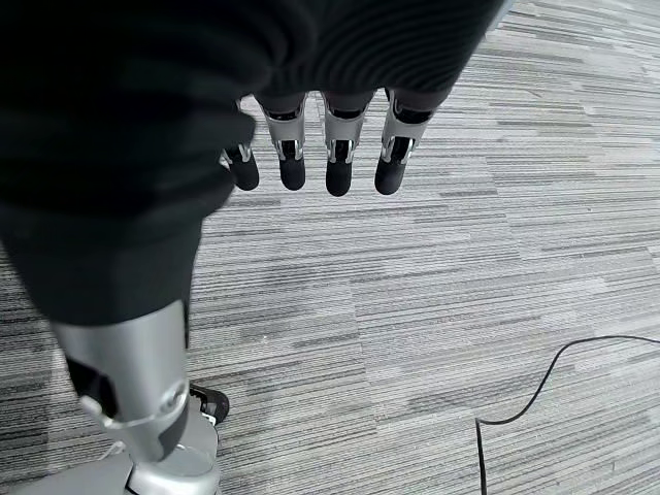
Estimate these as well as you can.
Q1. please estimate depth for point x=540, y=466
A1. roughly 0.622 m

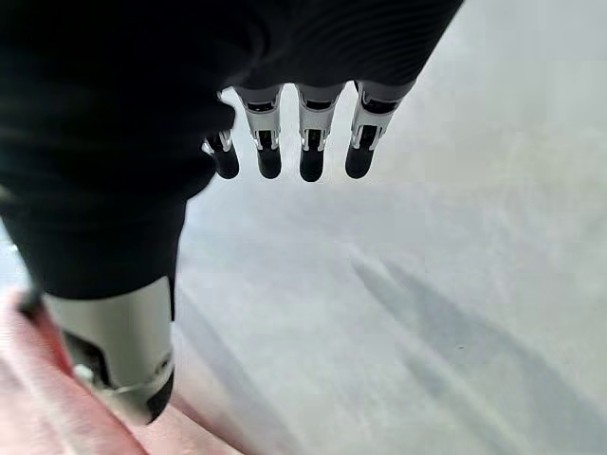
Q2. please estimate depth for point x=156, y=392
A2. roughly 0.078 m

